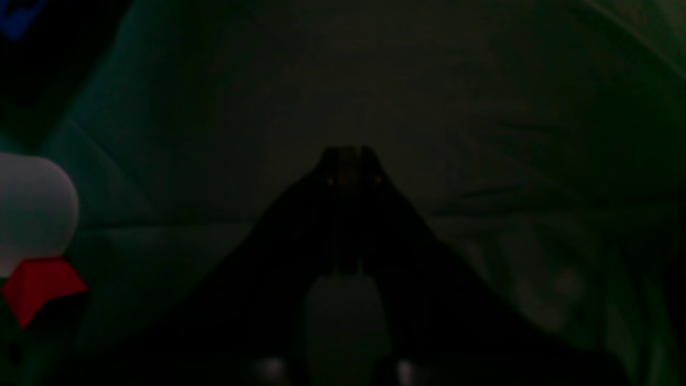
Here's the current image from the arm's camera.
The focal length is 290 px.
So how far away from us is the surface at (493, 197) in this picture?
18.8 cm
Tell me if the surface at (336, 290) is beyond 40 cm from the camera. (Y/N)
N
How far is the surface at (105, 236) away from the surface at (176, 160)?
6.9 cm
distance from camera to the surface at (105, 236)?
19.3 cm
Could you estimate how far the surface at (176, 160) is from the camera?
19.9 cm
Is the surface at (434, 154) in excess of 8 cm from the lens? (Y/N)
Y
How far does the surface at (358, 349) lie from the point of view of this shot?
17.8 cm
